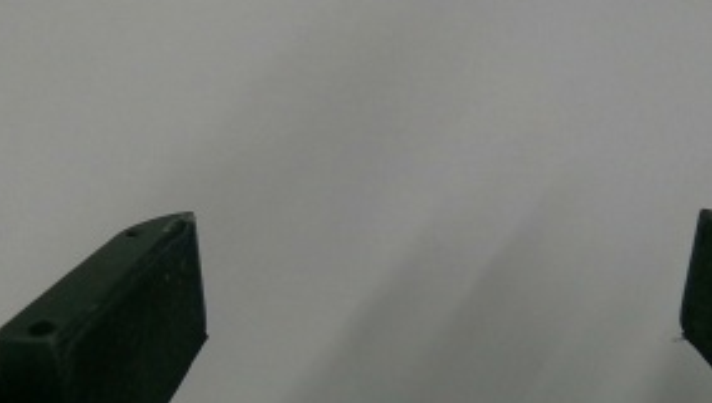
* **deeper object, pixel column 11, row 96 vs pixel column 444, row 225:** pixel column 11, row 96
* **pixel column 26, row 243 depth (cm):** 18
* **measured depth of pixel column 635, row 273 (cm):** 13
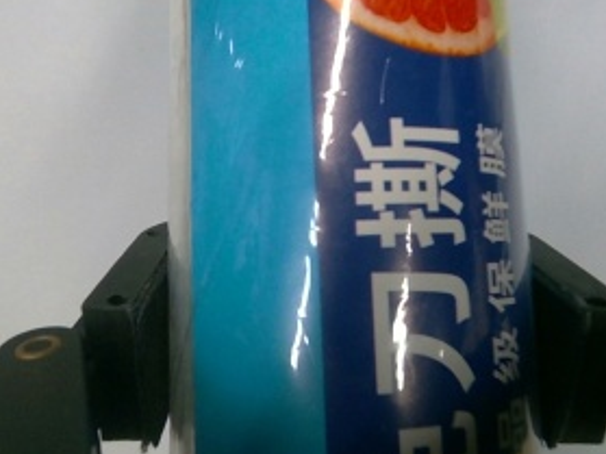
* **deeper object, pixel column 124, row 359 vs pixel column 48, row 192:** pixel column 48, row 192
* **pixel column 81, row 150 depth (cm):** 18
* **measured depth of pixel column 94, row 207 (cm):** 18
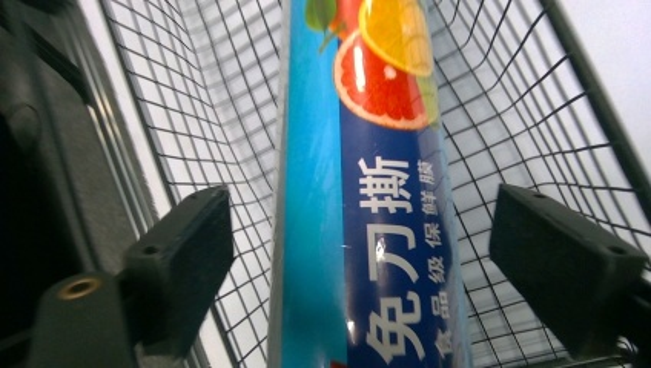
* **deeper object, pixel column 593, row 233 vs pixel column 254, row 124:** pixel column 254, row 124
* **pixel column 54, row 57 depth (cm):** 103
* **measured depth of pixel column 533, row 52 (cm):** 16
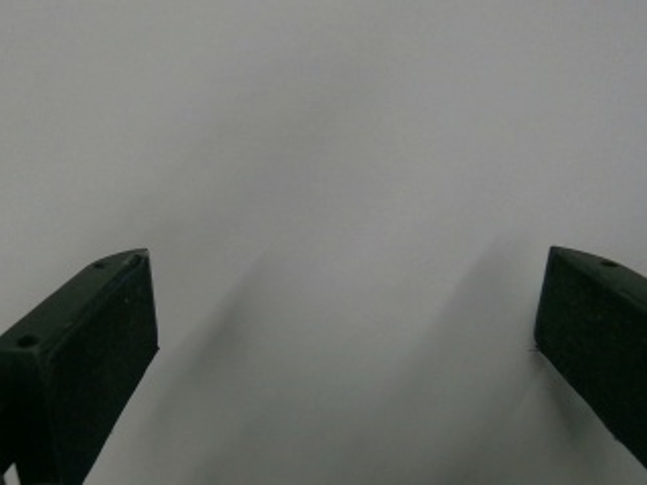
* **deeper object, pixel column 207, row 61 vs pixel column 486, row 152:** pixel column 207, row 61
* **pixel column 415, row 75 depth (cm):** 14
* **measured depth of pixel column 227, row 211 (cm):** 13
